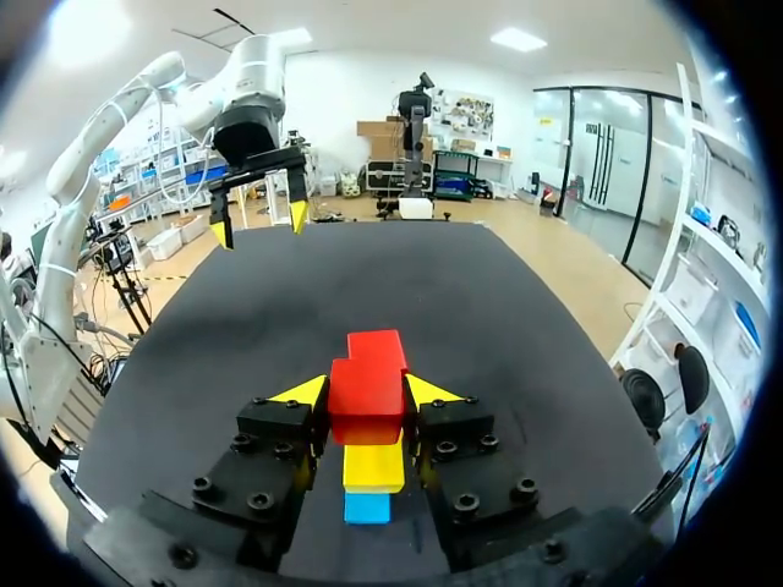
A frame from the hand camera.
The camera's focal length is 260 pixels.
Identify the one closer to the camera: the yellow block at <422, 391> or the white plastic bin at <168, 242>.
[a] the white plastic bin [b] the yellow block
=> [b] the yellow block
